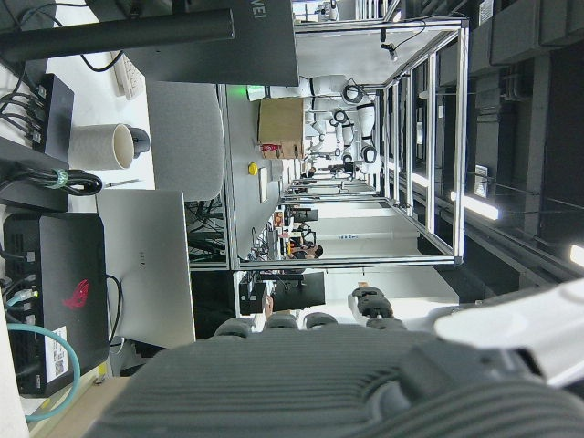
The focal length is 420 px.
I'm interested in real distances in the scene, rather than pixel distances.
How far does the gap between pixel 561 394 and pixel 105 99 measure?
971mm

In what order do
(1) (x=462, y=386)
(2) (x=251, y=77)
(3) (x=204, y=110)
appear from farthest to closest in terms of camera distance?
1. (3) (x=204, y=110)
2. (2) (x=251, y=77)
3. (1) (x=462, y=386)

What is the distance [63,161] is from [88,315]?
0.272 m

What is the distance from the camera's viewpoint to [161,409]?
9.2 cm

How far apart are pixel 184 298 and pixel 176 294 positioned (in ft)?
0.063

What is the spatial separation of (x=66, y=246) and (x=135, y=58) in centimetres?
38.0

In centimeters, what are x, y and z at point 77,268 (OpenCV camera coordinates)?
(-36.5, 7.9, 71.4)

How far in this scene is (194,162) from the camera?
1.241m

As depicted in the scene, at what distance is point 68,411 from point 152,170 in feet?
2.036

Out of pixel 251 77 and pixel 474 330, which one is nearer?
pixel 474 330

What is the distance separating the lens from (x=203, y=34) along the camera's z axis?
575mm

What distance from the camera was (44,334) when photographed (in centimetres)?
60.6

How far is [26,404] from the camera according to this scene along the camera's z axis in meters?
0.643

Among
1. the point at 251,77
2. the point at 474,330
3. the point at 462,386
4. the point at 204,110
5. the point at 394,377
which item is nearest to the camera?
the point at 462,386

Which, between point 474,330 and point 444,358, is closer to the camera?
point 444,358

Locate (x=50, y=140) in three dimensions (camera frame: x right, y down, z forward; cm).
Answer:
(-40.8, -13.8, 71.1)

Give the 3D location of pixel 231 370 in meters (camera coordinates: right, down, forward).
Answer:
(-0.015, 0.036, 0.103)

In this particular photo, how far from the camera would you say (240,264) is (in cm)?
202.7

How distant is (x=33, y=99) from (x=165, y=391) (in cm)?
76.7

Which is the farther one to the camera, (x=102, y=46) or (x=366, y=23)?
(x=366, y=23)

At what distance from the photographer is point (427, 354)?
85 mm

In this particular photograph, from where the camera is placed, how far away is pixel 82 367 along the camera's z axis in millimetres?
718

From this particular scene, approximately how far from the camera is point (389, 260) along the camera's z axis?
1927 mm
